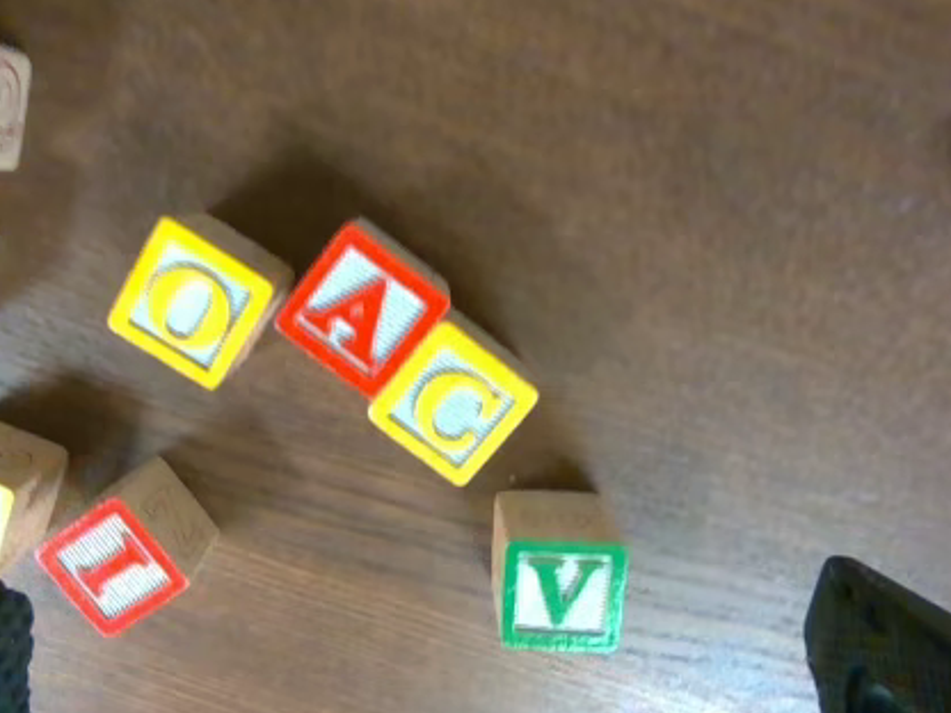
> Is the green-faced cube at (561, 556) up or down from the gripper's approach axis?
Shift down.
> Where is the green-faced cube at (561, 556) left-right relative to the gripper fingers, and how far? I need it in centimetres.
4.1 cm right, roughly.
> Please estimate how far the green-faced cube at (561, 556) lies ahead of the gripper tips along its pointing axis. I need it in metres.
Estimated 0.071 m.
